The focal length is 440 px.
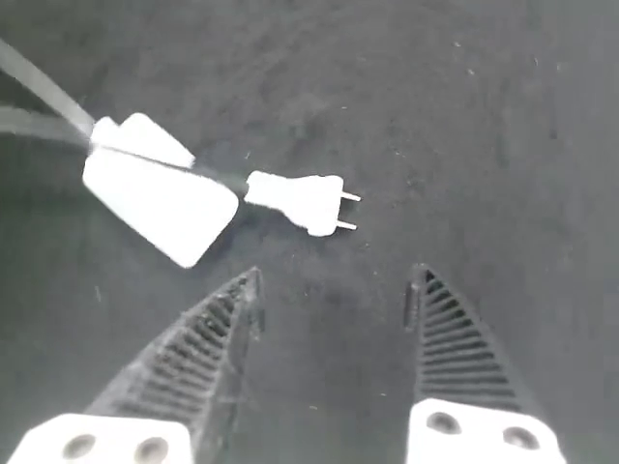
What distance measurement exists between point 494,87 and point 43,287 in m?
0.216

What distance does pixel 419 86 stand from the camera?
0.672ft

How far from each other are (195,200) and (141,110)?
0.041m

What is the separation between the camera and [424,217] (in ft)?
0.664

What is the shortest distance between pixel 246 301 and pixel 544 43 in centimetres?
21.1

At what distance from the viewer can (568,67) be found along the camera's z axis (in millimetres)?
229

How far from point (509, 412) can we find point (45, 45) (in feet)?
0.608

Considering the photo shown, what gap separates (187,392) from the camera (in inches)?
3.32

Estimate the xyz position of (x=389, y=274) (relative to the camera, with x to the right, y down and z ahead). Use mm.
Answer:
(38, 22, 196)

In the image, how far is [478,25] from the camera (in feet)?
0.705

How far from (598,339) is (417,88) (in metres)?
0.159

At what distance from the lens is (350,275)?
0.627 feet

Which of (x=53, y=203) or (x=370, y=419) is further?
(x=370, y=419)

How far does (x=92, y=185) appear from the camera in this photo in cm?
16.2

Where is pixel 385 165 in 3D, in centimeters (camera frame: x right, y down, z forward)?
(3.6, -2.7, 19.8)

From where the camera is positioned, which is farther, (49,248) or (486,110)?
(486,110)

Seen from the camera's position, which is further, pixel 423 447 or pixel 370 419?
pixel 370 419

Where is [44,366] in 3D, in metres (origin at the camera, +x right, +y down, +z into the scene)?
(-0.094, 0.051, 0.159)

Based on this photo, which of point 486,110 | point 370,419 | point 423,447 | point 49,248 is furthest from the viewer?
point 486,110

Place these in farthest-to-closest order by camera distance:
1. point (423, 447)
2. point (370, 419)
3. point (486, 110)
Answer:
point (486, 110), point (370, 419), point (423, 447)

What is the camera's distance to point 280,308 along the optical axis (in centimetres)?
18.2

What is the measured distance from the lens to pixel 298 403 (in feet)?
0.599

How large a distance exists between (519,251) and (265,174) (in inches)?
5.13
